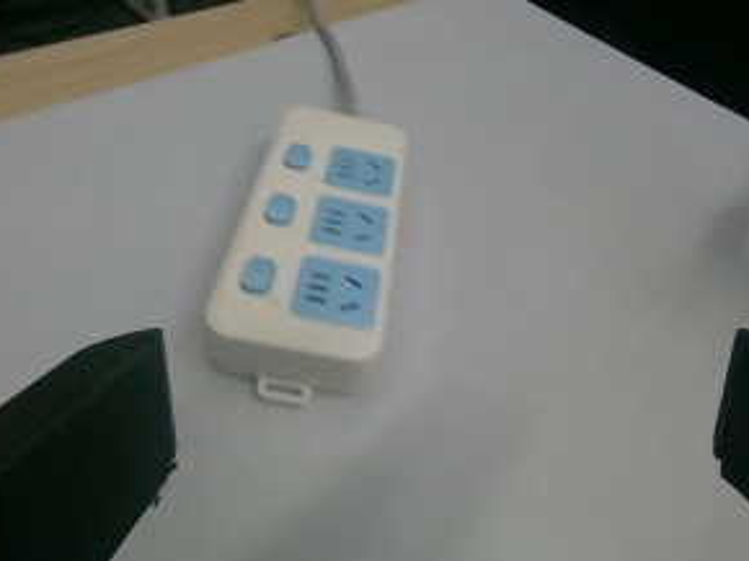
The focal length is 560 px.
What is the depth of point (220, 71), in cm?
37.3
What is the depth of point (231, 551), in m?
0.19
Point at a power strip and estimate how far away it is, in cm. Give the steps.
Position in the image: (298, 296)
Edge pixels: (236, 232), (388, 282)
Apparent size = sqrt((388 - 236)^2 + (282 - 232)^2) = 160 px
Real size: about 7.1 cm
Depth = focal length * real size / apparent size = 560 * 7.1 / 160 = 24.9 cm
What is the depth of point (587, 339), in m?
0.29
